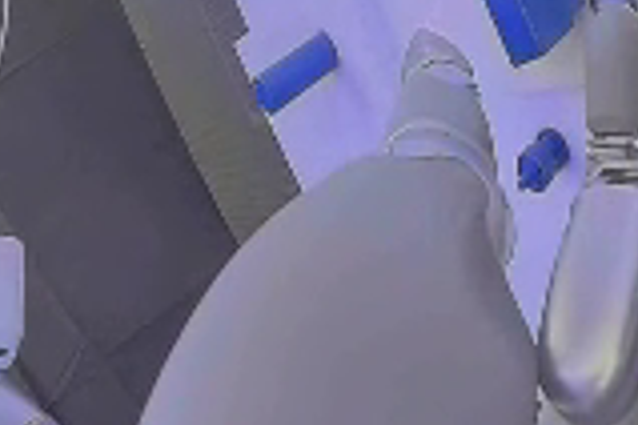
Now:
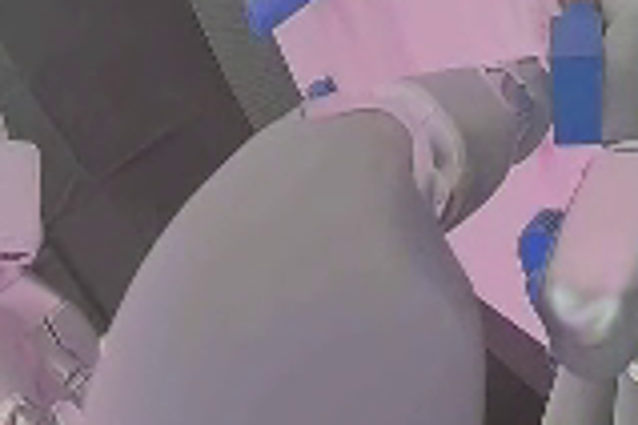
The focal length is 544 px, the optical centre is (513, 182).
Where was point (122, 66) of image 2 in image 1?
[125, 241]
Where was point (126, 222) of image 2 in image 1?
[134, 402]
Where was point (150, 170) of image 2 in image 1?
[157, 347]
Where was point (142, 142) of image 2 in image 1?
[148, 319]
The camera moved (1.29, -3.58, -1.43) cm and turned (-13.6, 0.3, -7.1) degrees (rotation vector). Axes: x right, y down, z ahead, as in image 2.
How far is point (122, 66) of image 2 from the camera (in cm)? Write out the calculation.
In image 1: (125, 241)
Lens distortion: too large to triangulate
Depth ≈ 96.8 cm
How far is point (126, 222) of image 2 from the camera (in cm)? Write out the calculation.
In image 1: (134, 402)
Lens distortion: too large to triangulate
Depth ≈ 108.7 cm
